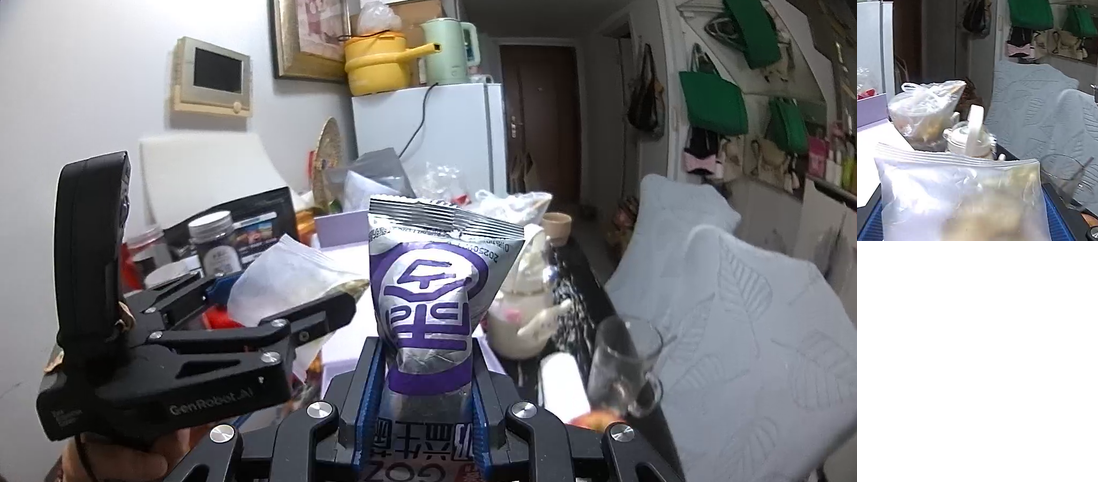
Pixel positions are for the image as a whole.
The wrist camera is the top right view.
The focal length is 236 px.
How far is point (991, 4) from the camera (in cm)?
202.6
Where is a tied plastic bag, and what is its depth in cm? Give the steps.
Pixel: (926, 108)
Opposite edges: (890, 115), (953, 112)
Size in the image = sqrt((953 - 890)^2 + (115 - 112)^2) = 63 px
Real size: about 14.0 cm
Depth = focal length * real size / size in the image = 236 * 14.0 / 63 = 52.4 cm
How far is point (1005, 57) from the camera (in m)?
1.98
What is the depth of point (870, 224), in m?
0.08
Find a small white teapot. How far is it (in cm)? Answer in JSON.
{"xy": [969, 137], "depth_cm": 38.1}
